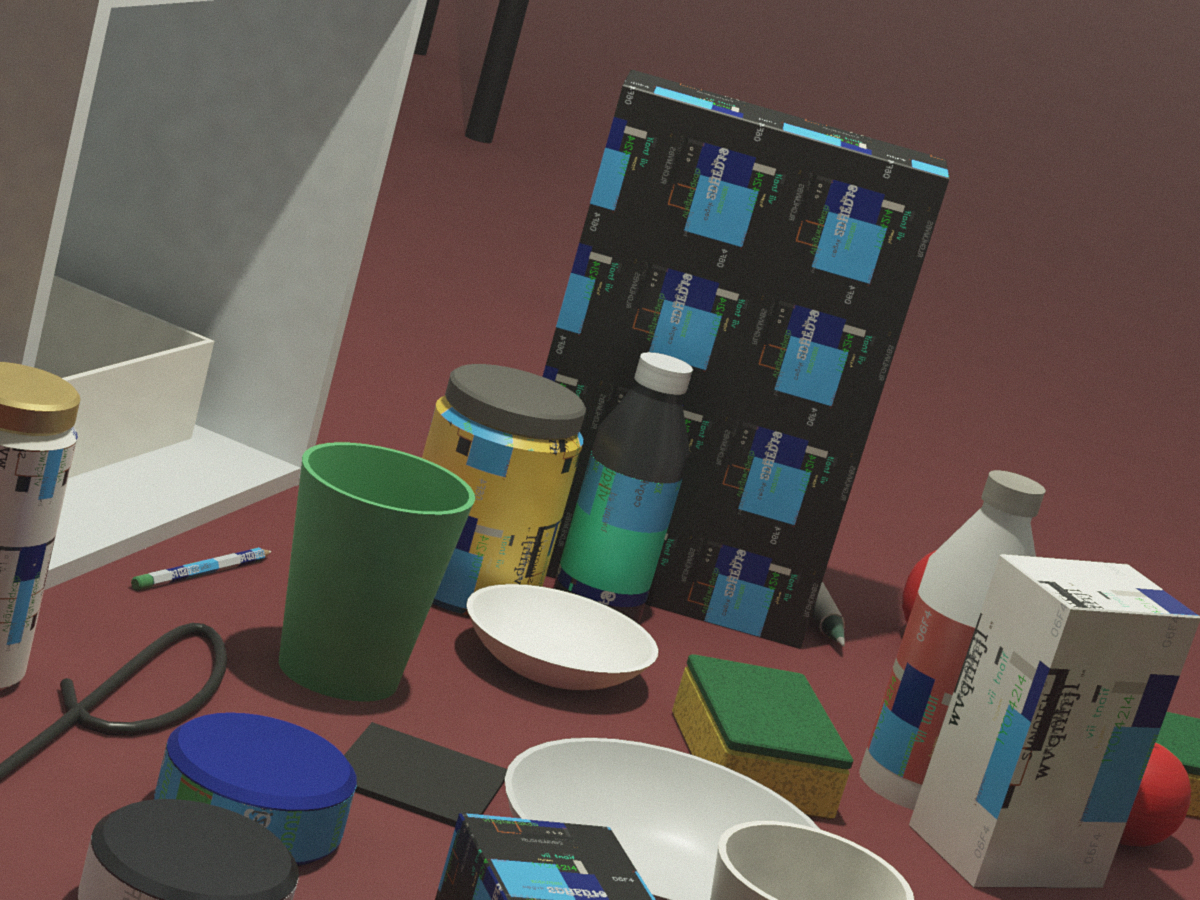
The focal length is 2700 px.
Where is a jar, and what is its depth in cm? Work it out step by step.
Pixel: (506, 472)
Opposite edges: (459, 612), (523, 371)
Size in pixels = sqrt((523 - 459)^2 + (612 - 371)^2) = 249 px
Actual size: about 14.0 cm
Depth = focal length * actual size / size in pixels = 2700 * 14.0 / 249 = 151.8 cm
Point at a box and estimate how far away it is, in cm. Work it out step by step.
Pixel: (1052, 723)
Opposite edges: (998, 887), (1108, 563)
Size in pixels = sqrt((1108 - 998)^2 + (887 - 563)^2) = 342 px
Actual size: about 17.1 cm
Depth = focal length * actual size / size in pixels = 2700 * 17.1 / 342 = 135.0 cm
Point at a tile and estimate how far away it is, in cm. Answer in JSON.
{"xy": [422, 775], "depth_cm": 128.3}
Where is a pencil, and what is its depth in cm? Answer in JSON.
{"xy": [198, 569], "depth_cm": 144.1}
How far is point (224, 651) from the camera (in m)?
1.35
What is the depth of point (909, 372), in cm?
226.6
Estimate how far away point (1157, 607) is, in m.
1.33
